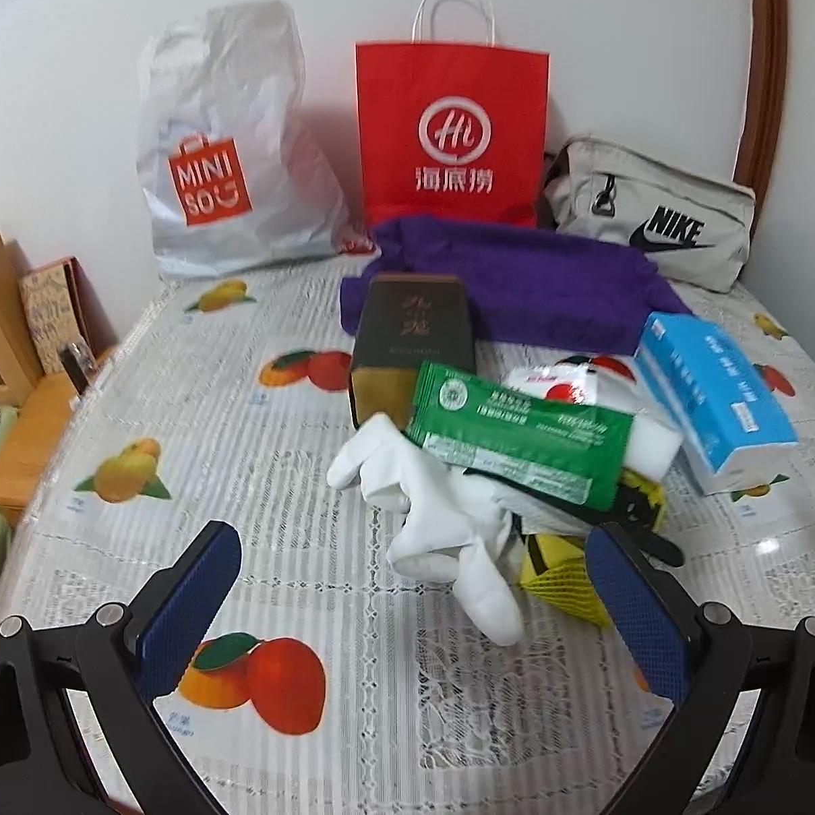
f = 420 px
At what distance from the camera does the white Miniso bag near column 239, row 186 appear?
roughly 36.2 centimeters
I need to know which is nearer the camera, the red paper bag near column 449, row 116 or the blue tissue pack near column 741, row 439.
the blue tissue pack
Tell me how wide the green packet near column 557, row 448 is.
roughly 4.6 centimeters
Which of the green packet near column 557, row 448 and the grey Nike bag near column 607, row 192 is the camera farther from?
the grey Nike bag
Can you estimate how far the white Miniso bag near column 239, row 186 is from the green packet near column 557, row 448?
roughly 39.4 centimeters
